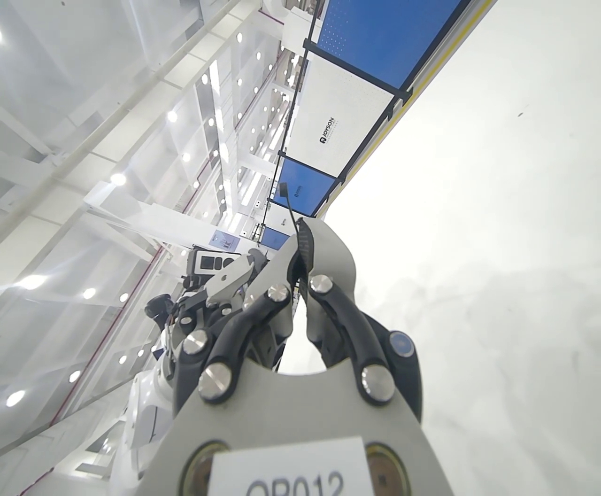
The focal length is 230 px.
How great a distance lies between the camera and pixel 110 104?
345.6cm

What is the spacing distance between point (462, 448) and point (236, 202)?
661.6cm

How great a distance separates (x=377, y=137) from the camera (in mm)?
2465

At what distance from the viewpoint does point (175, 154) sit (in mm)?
4838

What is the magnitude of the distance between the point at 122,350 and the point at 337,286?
6.947m

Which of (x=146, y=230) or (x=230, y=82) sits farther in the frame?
(x=230, y=82)

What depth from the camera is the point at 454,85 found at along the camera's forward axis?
0.280m

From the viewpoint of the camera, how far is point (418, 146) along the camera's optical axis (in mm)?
312

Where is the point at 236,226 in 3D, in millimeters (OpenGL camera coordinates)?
(-2032, 312, -6277)

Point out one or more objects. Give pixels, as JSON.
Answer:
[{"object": "thin black plastic zip tie", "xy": [291, 206]}]

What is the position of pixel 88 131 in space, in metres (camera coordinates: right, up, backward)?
(-3.474, 1.666, -3.285)

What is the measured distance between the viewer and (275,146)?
633.2 centimetres

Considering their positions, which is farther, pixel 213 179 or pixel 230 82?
pixel 213 179

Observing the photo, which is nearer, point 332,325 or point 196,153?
point 332,325

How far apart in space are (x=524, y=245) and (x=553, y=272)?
0.078 feet

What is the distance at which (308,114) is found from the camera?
98.63 inches

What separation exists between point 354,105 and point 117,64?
3.993 meters

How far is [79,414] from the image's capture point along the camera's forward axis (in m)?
3.945
